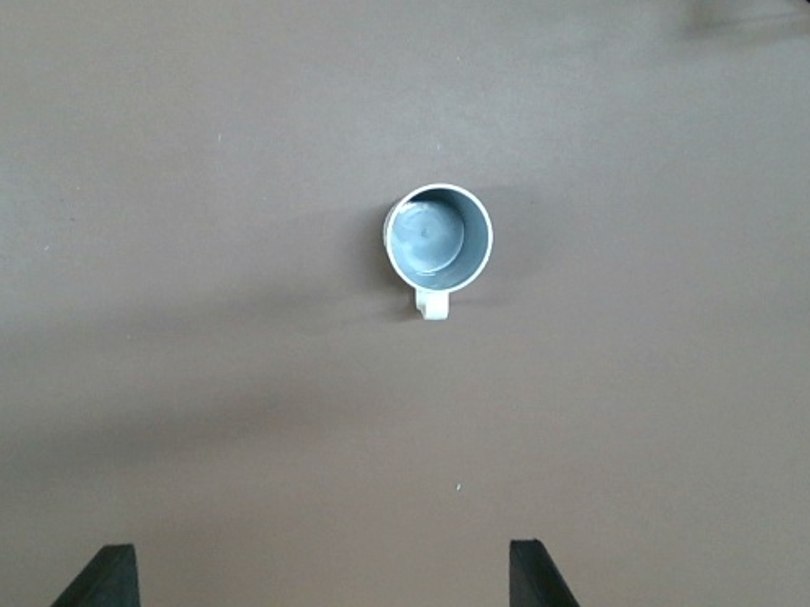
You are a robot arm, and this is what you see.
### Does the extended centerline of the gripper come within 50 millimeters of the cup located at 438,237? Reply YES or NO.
NO.

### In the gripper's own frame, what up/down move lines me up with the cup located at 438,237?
Up by 0.089 meters.

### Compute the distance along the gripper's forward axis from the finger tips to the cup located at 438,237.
Around 0.428 meters.

